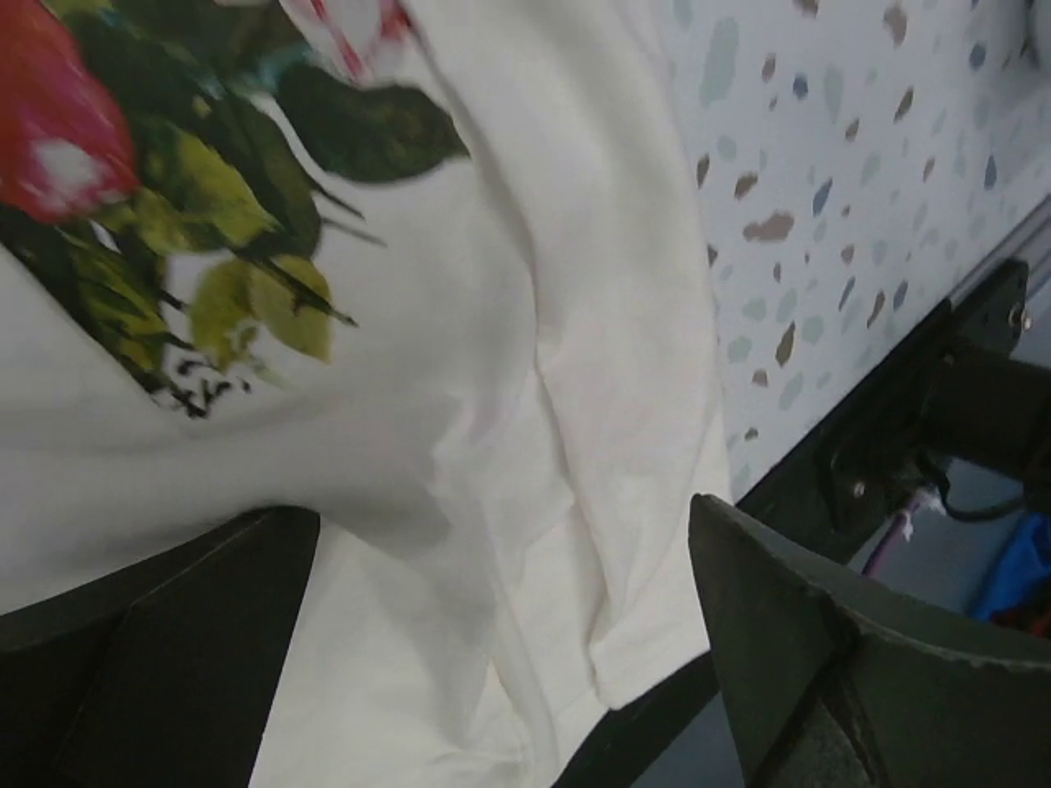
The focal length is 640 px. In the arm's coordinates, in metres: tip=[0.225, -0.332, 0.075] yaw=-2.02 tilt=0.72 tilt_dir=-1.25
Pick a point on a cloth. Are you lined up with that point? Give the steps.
Cloth: pixel (370, 274)
Where the gripper would land if it went straight down: (421, 436)
Offset right in the image ≈ -0.009 m
Offset up in the image ≈ 0.046 m
Image right, in the arm's axes = (cos(yaw), sin(yaw)) = (cos(-2.02), sin(-2.02)) = (-0.434, -0.901)
Image up, in the arm's axes = (-sin(yaw), cos(yaw)) = (0.901, -0.434)
Move = offset right · image right + offset up · image up = -0.009 · (-0.434, -0.901) + 0.046 · (0.901, -0.434) = (0.045, -0.012) m
Target = tip + move = (0.225, -0.332) + (0.045, -0.012) = (0.270, -0.344) m
Length of the move = √(0.045² + (-0.012)²) = 0.047 m
Lined up (within 0.02 m)? 0.047 ≥ 0.02, so no
